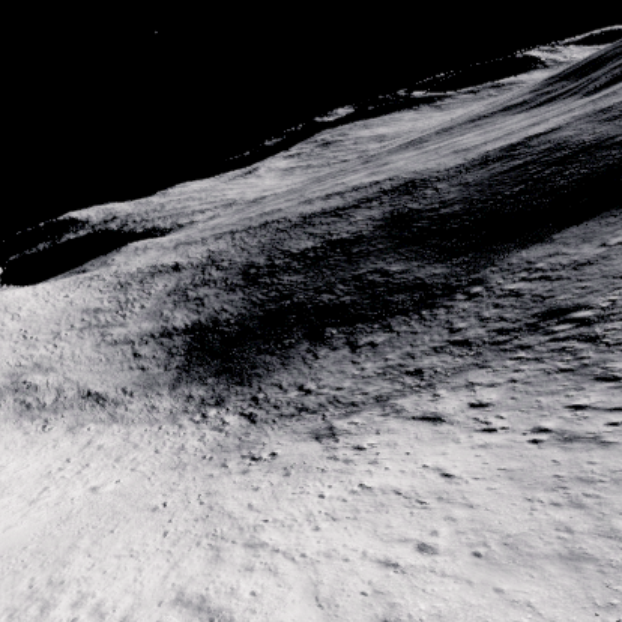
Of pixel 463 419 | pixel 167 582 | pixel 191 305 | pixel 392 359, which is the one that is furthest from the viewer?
pixel 191 305

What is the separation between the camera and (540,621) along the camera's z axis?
8161mm

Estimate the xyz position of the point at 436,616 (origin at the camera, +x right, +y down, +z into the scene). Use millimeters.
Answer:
(2446, 6001, 9014)

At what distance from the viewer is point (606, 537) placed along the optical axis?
9.85 metres

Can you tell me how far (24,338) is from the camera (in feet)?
209

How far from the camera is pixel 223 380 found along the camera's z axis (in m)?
44.7

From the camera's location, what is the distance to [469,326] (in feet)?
103

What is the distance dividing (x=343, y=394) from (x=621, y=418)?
57.3 feet

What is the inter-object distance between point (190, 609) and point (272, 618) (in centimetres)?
274

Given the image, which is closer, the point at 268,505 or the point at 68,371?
the point at 268,505

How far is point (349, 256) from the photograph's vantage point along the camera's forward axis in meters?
60.7

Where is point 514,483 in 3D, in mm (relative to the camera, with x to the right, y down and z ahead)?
(5737, 4909, 13421)

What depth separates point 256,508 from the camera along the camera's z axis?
1817cm

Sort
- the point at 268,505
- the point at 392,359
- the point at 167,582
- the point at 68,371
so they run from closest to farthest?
the point at 167,582, the point at 268,505, the point at 392,359, the point at 68,371

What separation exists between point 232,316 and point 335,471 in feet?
134

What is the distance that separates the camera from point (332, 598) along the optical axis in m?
10.6

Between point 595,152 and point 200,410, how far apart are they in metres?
47.2

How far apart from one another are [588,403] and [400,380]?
12.4 metres

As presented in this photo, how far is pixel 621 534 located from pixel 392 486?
24.0ft

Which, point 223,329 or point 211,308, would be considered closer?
point 223,329

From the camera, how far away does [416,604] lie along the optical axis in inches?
376

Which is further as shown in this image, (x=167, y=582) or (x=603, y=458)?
(x=167, y=582)

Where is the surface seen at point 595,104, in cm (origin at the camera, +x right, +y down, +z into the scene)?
(4411, -3167, 7928)
